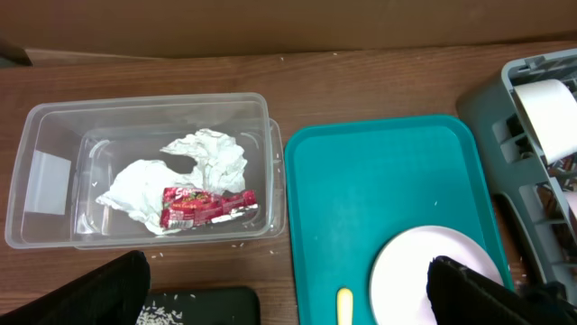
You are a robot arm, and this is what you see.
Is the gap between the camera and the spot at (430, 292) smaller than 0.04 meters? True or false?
False.
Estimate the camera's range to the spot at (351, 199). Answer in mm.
That's 453 millimeters.
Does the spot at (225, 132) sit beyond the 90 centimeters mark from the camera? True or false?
False.
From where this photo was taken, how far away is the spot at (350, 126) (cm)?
Around 47.4 centimeters.
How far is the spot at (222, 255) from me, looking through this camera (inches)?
17.2 inches.
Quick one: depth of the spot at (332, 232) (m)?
I'd say 0.441 meters.
